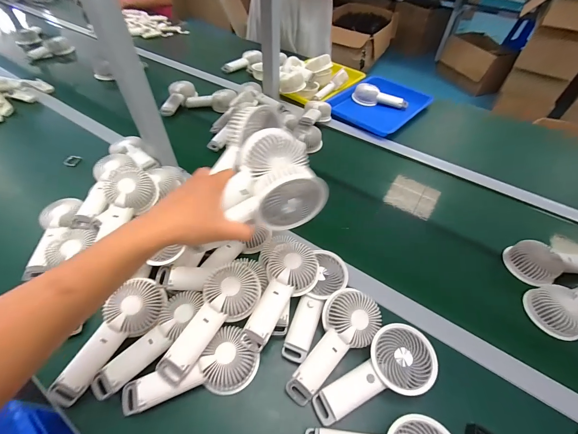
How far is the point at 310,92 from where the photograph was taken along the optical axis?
0.898 meters

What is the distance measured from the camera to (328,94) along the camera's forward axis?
0.898 meters

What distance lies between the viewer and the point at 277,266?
17.68 inches

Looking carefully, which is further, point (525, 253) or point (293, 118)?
point (293, 118)

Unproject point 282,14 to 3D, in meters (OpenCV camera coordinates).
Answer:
(-0.028, -0.804, 1.089)

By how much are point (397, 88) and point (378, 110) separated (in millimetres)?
153

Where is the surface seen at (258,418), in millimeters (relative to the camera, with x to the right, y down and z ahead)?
(-43, 279, 380)

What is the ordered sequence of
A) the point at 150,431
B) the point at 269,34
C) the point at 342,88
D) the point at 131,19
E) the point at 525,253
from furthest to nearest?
the point at 131,19
the point at 342,88
the point at 269,34
the point at 525,253
the point at 150,431

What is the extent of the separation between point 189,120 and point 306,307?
0.769 meters

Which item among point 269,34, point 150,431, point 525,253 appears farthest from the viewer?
point 269,34

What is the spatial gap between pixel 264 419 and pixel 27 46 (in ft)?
5.635

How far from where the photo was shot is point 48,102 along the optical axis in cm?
90.8

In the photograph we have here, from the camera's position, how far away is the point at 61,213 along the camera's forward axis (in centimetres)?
55.0

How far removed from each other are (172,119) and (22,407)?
0.792 m

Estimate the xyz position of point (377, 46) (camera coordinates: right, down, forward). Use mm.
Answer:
(732, -1417, 2277)

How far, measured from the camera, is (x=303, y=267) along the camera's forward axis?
1.445ft

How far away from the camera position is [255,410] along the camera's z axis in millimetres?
385

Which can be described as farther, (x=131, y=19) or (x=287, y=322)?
(x=131, y=19)

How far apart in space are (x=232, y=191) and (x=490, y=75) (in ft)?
8.627

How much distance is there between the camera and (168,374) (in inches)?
14.71

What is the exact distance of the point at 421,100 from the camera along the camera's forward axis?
911 mm

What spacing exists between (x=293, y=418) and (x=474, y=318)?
1.218 ft

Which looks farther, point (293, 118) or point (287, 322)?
point (293, 118)
